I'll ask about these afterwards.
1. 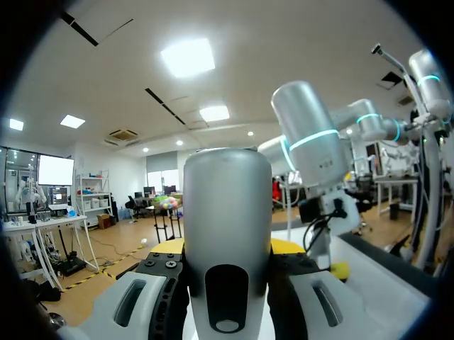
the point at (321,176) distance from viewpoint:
0.21 m
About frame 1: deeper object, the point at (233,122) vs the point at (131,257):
the point at (233,122)
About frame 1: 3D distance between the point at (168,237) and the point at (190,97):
2.69 m
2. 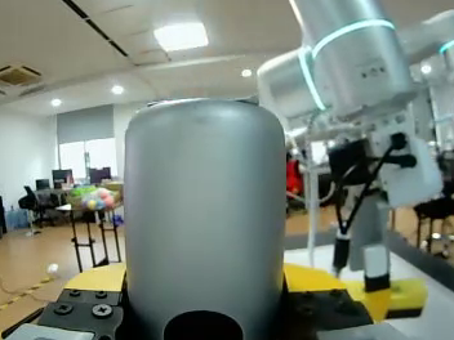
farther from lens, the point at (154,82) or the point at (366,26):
the point at (154,82)
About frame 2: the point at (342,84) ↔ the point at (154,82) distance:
4.62 m
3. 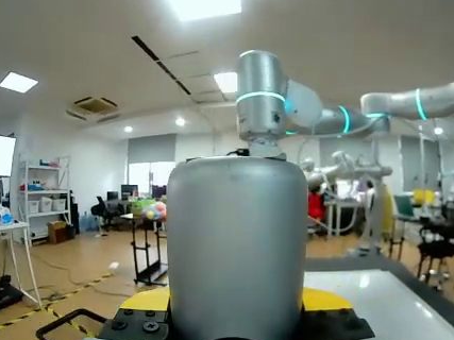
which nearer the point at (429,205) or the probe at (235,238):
the probe at (235,238)
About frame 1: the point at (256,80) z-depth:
2.12 m
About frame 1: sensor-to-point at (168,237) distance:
2.58 m
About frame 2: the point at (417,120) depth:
4.20 m
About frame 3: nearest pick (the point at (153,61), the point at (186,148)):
the point at (153,61)
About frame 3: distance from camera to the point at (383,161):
4.36 m
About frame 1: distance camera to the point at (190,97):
2.47 m
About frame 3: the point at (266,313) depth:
0.06 m
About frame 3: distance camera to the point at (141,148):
5.48 m
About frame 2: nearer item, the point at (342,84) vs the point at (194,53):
the point at (342,84)
